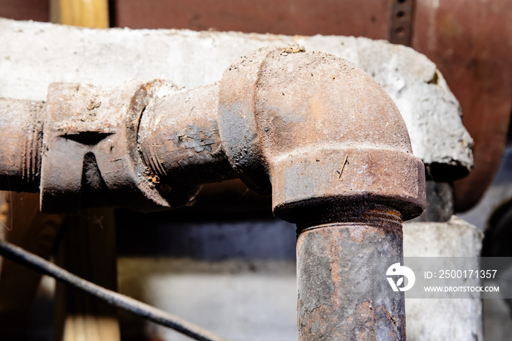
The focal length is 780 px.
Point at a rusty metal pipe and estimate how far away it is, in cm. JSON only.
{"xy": [184, 137], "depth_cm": 46.0}
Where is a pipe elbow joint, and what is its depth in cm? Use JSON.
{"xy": [317, 136], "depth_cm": 41.6}
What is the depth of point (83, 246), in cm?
61.4
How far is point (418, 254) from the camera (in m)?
0.595
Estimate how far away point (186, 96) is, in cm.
47.7
